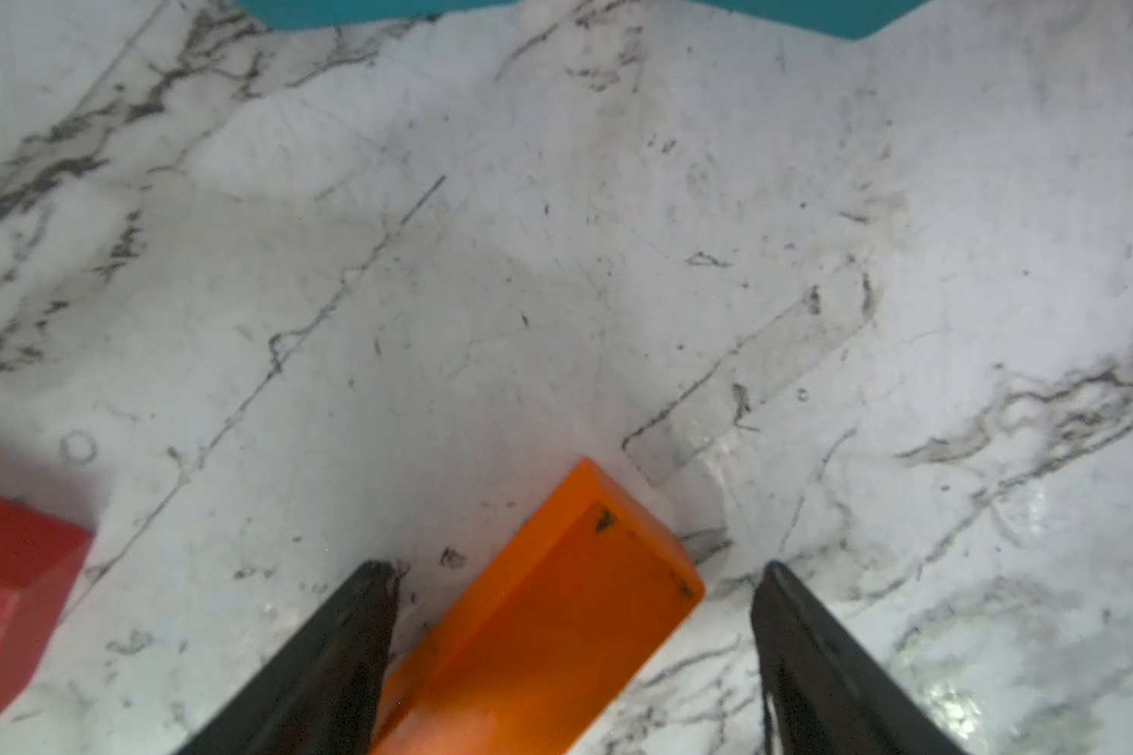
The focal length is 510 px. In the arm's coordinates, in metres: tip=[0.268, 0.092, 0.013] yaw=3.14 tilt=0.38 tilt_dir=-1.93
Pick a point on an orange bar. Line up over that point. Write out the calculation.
Orange bar: pixel (556, 623)
Where the gripper would land: (583, 601)
Error right in the picture ≈ -0.006 m
Error up in the picture ≈ 0.004 m
Picture right, in the arm's axes = (cos(yaw), sin(yaw)) = (cos(3.14), sin(3.14)) = (-1.000, 0.002)
Picture up, in the arm's axes = (-sin(yaw), cos(yaw)) = (-0.002, -1.000)
Move = error right × picture right + error up × picture up = -0.006 × (-1.000, 0.002) + 0.004 × (-0.002, -1.000) = (0.006, -0.004) m
Target = tip + move = (0.268, 0.092) + (0.006, -0.004) = (0.274, 0.088) m
Distance to move = √(0.006² + (-0.004)²) = 0.007 m
Already lined up (within 0.02 m)? 0.007 < 0.02, so yes
